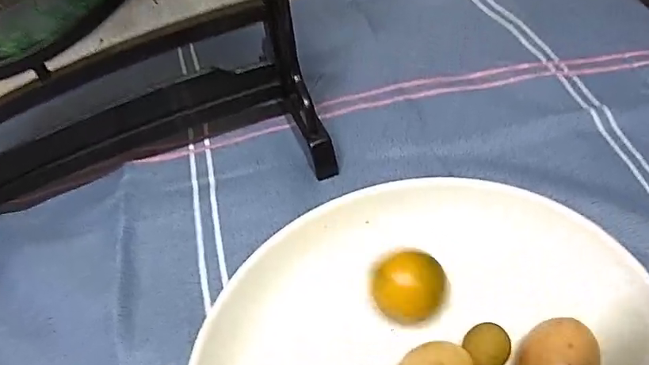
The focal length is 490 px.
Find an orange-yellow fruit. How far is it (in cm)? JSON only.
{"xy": [408, 286], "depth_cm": 23.6}
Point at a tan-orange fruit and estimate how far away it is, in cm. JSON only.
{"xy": [559, 363], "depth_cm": 20.2}
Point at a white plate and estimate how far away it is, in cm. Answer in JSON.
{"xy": [284, 286], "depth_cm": 26.1}
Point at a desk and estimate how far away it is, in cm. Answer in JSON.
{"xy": [474, 103], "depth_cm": 34.8}
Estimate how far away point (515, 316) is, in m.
0.246
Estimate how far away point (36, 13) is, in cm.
25.2
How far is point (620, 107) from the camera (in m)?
0.324
